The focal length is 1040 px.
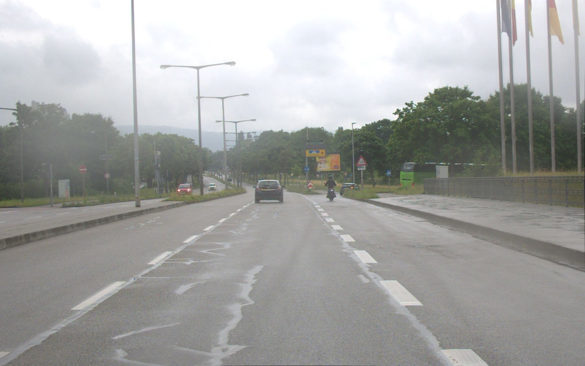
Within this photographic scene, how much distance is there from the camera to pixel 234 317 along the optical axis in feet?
34.9

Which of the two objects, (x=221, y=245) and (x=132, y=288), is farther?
(x=221, y=245)

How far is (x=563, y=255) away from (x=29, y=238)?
37.3 ft

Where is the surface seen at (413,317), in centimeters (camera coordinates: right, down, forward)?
(126, 141, 1068)

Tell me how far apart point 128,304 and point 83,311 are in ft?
2.48

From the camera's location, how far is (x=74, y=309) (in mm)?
11328

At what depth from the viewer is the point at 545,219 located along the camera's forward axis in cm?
2648

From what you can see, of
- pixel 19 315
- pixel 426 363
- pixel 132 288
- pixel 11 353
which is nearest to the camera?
pixel 426 363

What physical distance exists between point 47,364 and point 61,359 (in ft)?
0.68

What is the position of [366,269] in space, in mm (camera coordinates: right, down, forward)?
(1158, 1367, 15969)

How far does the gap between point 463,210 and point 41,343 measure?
2702cm

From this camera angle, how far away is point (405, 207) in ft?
150

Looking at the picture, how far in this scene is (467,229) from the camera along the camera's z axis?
89.0ft

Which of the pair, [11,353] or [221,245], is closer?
[11,353]

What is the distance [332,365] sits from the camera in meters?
7.98

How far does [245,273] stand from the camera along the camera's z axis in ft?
50.2

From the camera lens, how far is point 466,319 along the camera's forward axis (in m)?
10.5

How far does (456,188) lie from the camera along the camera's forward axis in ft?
200

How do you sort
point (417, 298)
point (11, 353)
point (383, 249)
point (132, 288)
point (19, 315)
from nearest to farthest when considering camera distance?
point (11, 353), point (19, 315), point (417, 298), point (132, 288), point (383, 249)

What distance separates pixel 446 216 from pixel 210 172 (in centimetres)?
4643

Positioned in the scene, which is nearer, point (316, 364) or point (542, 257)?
point (316, 364)

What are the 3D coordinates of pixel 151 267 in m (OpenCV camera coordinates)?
(-2.21, 1.39, 16.58)

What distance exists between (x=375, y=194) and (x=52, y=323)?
187ft
